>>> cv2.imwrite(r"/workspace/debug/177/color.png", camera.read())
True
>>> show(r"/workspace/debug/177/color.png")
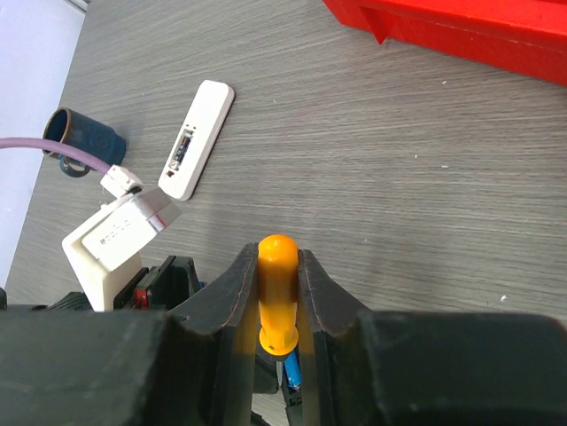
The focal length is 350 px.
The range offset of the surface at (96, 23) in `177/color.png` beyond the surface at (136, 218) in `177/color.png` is 43.9 centimetres.
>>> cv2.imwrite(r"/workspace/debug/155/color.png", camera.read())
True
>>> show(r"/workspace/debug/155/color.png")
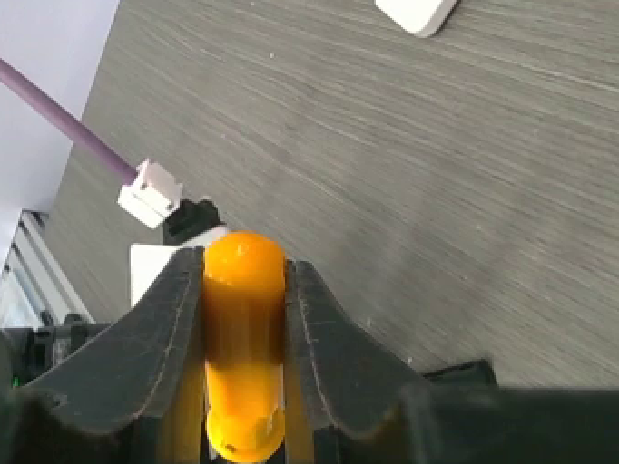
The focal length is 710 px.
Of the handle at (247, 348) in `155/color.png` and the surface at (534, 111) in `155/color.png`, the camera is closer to the handle at (247, 348) in `155/color.png`.
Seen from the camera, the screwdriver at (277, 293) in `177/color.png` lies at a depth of 13.5 centimetres.
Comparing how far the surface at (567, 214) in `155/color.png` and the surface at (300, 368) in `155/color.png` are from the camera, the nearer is the surface at (300, 368) in `155/color.png`.
